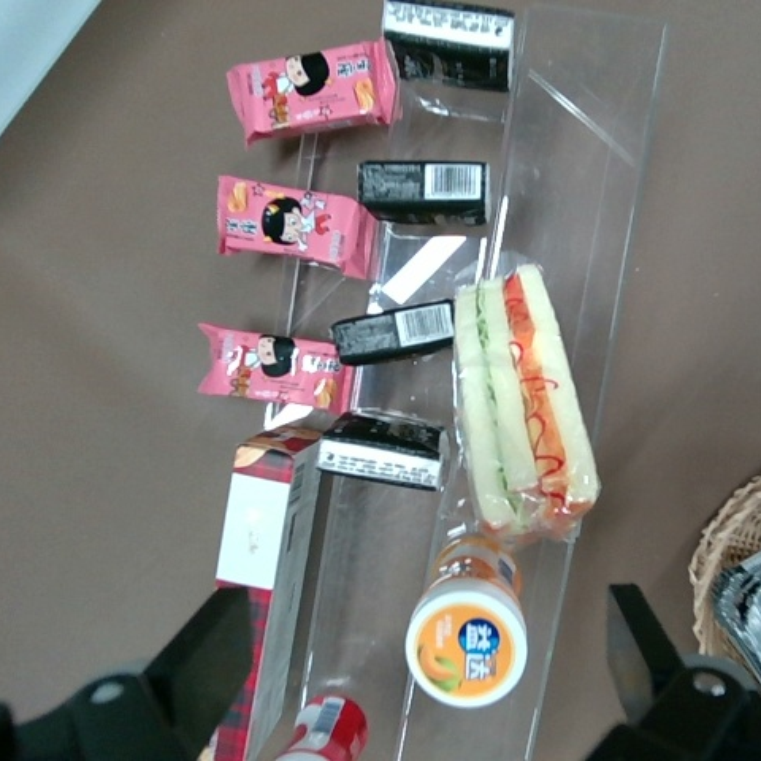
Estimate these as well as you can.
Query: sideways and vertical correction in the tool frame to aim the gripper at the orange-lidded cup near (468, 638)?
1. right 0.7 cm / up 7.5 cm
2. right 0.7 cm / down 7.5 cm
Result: 2. right 0.7 cm / down 7.5 cm
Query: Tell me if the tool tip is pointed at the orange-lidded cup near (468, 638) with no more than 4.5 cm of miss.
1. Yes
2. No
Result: 2. No
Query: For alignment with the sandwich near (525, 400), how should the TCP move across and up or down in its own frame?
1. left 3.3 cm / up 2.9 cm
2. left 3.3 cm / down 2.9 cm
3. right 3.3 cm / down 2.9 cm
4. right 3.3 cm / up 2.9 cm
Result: 4. right 3.3 cm / up 2.9 cm
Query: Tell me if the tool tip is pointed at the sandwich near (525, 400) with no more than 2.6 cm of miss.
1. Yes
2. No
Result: 2. No
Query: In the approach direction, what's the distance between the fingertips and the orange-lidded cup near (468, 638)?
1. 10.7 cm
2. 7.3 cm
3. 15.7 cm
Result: 1. 10.7 cm
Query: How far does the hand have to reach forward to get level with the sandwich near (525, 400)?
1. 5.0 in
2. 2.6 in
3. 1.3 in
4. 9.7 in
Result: 1. 5.0 in
